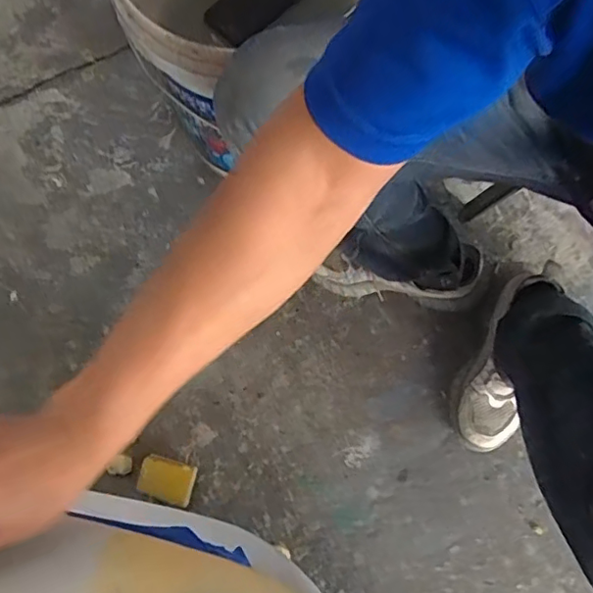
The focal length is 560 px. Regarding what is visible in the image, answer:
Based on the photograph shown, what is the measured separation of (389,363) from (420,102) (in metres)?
0.61

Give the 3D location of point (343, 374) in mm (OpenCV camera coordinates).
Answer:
(71, 119, 847)

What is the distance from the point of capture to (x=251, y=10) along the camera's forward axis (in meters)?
0.76

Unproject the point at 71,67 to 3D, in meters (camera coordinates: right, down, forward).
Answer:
(-0.388, -0.395, 0.942)

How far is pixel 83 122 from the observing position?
912 millimetres

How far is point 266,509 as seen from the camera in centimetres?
79.8

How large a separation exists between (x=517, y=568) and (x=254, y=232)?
710 millimetres

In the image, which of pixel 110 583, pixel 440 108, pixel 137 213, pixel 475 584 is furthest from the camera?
pixel 137 213

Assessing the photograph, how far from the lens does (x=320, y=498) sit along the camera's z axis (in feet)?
2.64

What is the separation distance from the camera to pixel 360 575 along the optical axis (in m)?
0.78

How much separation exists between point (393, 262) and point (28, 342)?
56.1cm

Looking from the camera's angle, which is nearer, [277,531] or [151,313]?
[151,313]

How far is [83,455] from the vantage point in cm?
30.6

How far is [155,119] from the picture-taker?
91.2 centimetres

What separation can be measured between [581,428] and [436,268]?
236 millimetres

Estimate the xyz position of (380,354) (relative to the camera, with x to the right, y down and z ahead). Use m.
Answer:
(0.128, 0.088, 0.854)

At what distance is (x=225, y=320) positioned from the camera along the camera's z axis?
33.1cm

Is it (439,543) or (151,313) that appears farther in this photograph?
(439,543)

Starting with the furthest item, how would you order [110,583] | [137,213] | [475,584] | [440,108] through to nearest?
[137,213] > [475,584] > [110,583] > [440,108]

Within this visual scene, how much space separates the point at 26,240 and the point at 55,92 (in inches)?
10.31

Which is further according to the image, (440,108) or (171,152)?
(171,152)

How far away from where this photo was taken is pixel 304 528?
0.80 m

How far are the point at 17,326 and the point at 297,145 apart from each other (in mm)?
693
